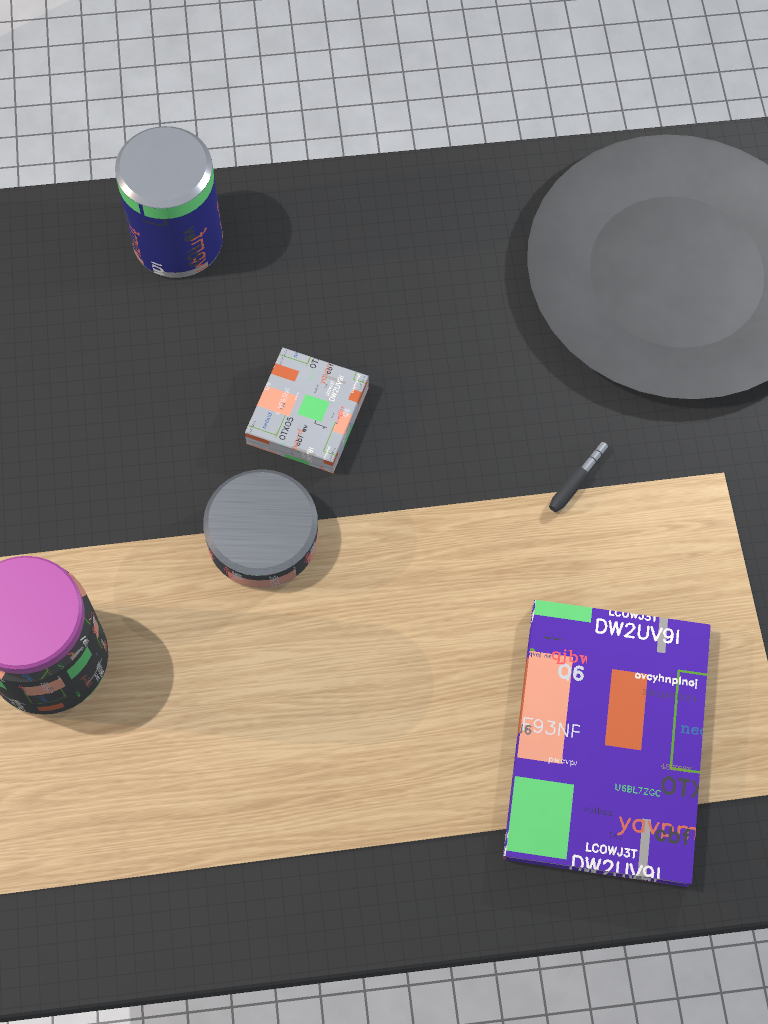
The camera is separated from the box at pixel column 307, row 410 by 1254 millimeters.
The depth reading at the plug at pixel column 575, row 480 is 1244 millimeters.
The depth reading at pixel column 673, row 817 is 1143 millimeters.
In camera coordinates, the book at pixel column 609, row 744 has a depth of 1163 millimeters.
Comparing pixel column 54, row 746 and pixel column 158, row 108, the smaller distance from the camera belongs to pixel column 54, row 746.
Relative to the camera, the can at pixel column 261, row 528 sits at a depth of 1200 millimeters.
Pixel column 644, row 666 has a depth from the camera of 1186 millimeters.
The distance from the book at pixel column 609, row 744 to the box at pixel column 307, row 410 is 342 millimeters.
